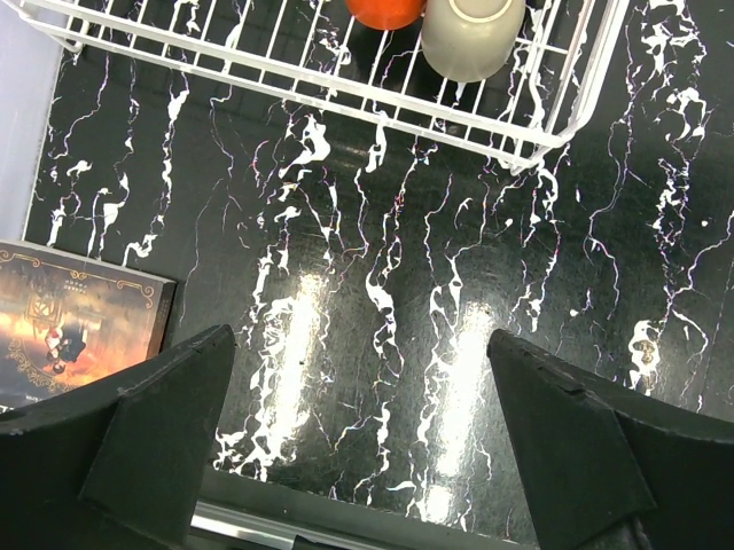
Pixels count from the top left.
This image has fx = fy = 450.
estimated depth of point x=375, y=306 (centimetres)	37.2
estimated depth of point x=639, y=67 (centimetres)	35.9
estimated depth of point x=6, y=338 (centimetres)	36.5
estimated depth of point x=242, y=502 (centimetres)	38.3
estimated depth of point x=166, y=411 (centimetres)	9.8
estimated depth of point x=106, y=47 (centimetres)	37.9
